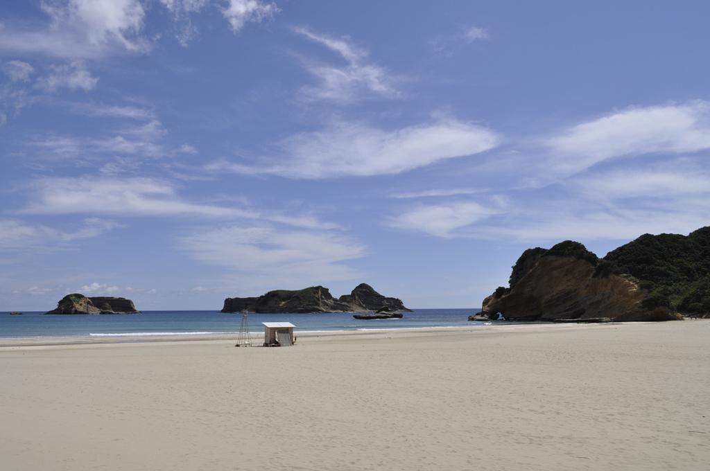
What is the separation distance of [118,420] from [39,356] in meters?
16.9

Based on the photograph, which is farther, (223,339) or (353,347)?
(223,339)

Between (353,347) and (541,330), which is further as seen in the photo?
(541,330)

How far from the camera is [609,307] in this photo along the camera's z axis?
66.1 m

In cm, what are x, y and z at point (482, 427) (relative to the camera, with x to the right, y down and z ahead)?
(208, 314, 837)

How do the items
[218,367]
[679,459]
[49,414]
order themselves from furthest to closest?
[218,367]
[49,414]
[679,459]

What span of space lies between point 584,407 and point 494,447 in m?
3.48

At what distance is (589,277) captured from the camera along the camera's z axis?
73625 millimetres

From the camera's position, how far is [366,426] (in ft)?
28.3

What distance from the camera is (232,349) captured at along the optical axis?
26328mm

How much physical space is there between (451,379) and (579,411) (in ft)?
15.0

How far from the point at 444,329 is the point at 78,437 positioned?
47089 millimetres

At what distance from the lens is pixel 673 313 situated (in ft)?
183

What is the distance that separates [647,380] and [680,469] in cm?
755

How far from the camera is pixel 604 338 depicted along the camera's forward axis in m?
29.5

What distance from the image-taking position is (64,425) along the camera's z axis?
8828 millimetres

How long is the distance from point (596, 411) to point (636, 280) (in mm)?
66317

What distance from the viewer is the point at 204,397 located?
11562 millimetres

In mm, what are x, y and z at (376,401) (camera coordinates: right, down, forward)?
(460, 3497, 10789)

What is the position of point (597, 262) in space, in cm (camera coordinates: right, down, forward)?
(3412, 386, 7212)

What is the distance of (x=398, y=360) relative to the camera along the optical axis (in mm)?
19125

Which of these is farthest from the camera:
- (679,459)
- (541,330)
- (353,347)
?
(541,330)

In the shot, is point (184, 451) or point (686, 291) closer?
point (184, 451)
